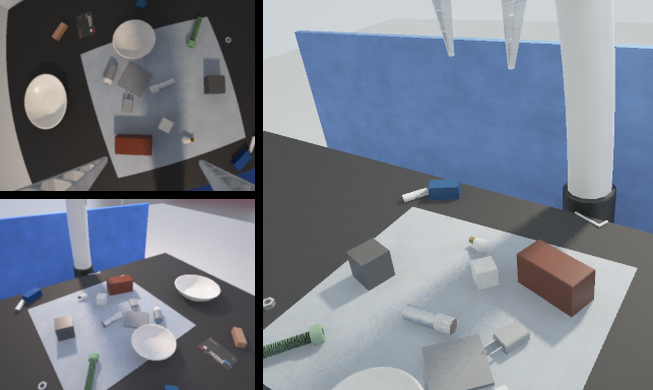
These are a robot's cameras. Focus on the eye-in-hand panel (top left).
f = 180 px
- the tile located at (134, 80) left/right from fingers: Left 2.1 in
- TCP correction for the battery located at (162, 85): Right 0.8 in, up 4.0 in
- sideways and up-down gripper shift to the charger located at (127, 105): Left 2.8 in, up 2.0 in
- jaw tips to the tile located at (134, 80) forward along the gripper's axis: 12.1 in
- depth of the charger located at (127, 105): 18.1 in
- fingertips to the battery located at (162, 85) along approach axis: 11.5 in
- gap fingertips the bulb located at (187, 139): 12.1 in
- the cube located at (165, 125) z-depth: 17.4 in
